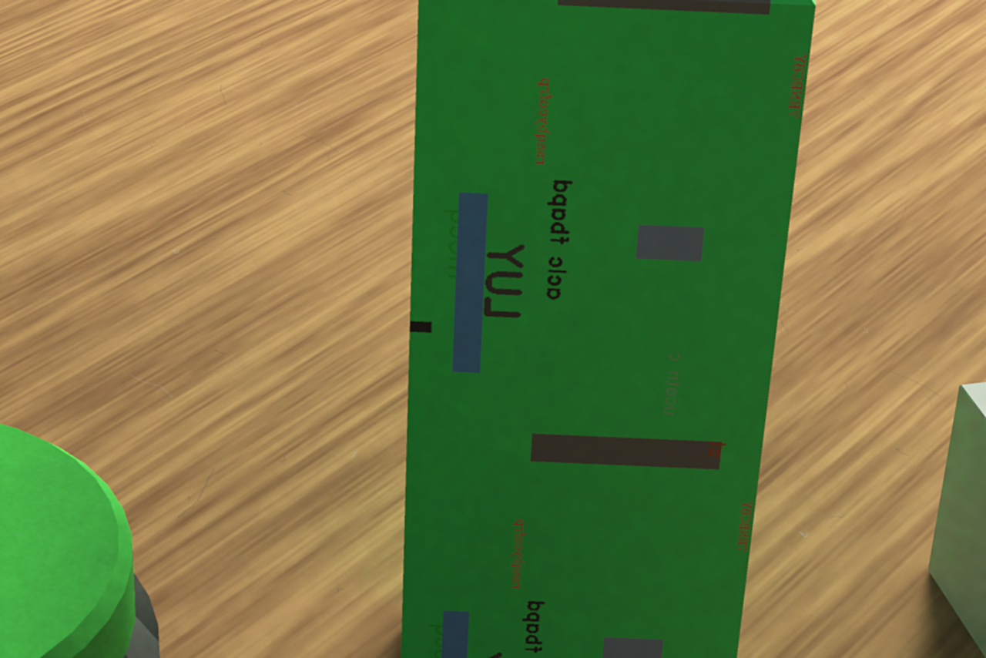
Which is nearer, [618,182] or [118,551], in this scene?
[118,551]

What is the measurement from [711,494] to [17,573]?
157 mm

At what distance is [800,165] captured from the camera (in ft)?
2.559

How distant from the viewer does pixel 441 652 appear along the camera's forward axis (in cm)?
49.0

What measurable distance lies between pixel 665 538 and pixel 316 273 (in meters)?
0.258

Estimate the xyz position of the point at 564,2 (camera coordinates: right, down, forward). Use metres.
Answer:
(0.012, -0.056, 0.414)

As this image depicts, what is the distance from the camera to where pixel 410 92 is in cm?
81.3

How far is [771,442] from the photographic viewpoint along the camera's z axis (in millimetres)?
645

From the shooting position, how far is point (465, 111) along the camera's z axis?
42.5 cm

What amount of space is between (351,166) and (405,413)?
0.140 meters

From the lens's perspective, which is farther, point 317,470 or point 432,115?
point 317,470

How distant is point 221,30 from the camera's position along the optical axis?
848mm

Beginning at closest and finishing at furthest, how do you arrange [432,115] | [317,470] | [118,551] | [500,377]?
[118,551], [432,115], [500,377], [317,470]

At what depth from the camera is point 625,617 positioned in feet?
1.588

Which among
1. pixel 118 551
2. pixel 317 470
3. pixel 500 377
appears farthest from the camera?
pixel 317 470

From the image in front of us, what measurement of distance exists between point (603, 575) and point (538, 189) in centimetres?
8.8

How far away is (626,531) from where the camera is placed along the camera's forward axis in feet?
1.551

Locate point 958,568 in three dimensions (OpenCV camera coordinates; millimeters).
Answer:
(112, 57, 582)

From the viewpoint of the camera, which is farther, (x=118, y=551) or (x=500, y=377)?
(x=500, y=377)

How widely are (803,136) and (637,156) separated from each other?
377mm

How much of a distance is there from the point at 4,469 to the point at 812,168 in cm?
44.4

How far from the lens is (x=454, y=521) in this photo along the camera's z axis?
472 mm

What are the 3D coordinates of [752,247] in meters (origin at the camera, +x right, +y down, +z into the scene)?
(0.047, -0.015, 0.438)
